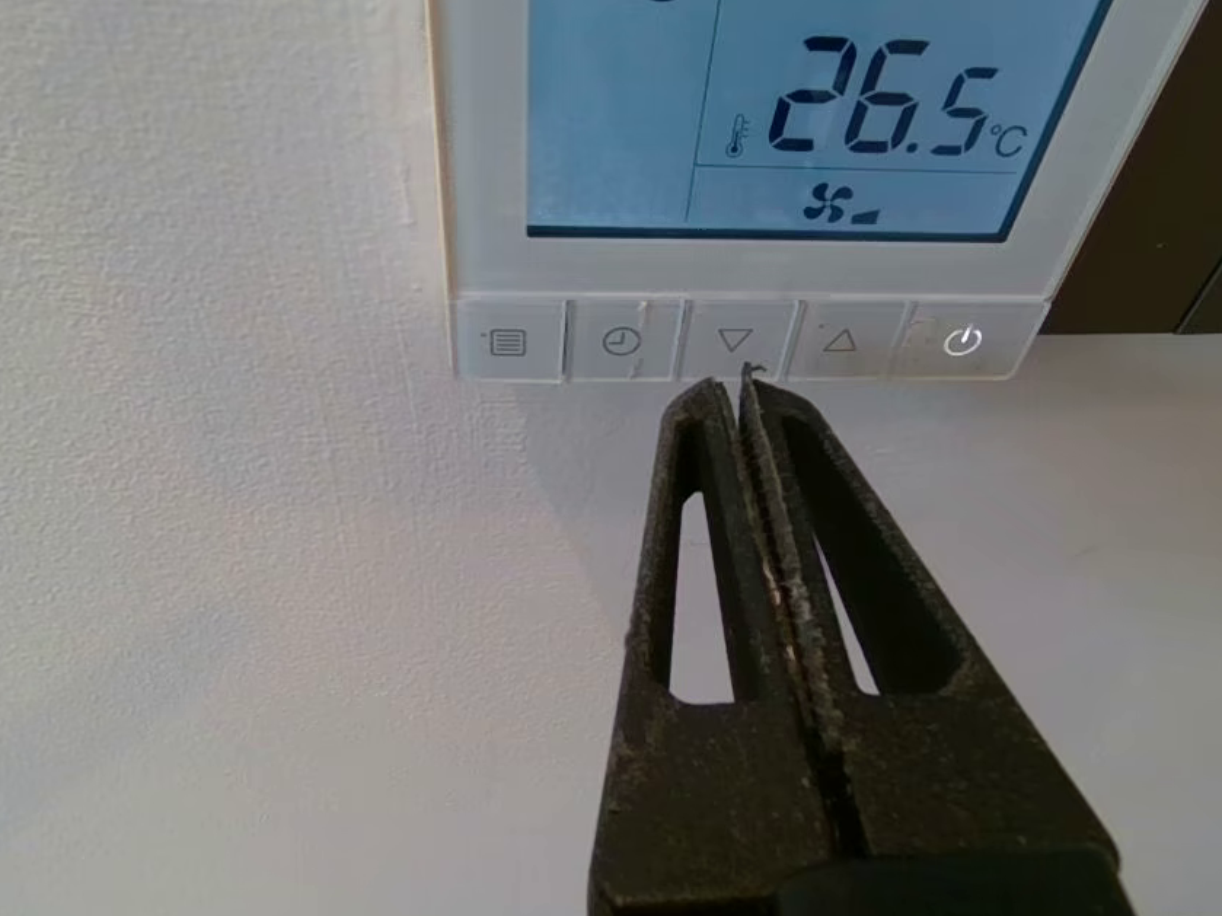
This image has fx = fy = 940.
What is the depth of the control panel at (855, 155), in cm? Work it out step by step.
Physical size ~ 8.2 cm
Edges: (442, 155), (1126, 155)
Size in the image = 1126 - 442 = 684 px
Distance from the camera = focal length * physical size / size in the image = 940 * 8.2 / 684 = 11.3 cm
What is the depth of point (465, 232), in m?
0.11
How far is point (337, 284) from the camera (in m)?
0.14
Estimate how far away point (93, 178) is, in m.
0.12
